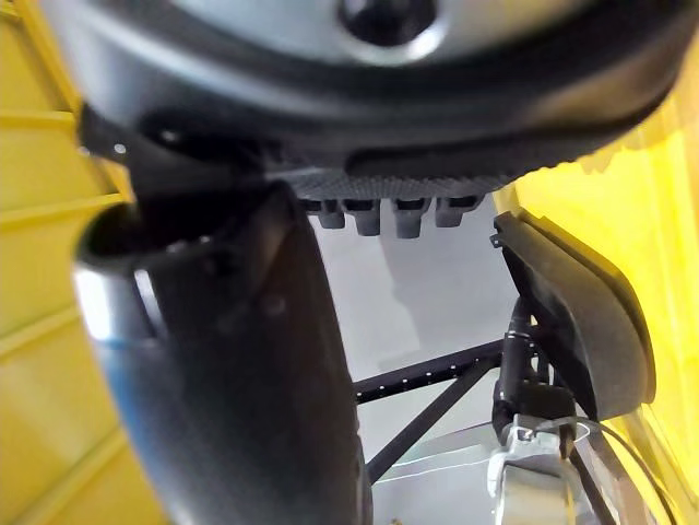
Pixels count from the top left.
- If I'm looking through this camera, how far away is the surface at x=573, y=301?
- 217 millimeters
- If I'm looking through this camera, how far away is the surface at x=125, y=246?
- 51 millimeters
- If I'm looking through this camera, how far away is the surface at x=324, y=416?
- 67 millimeters
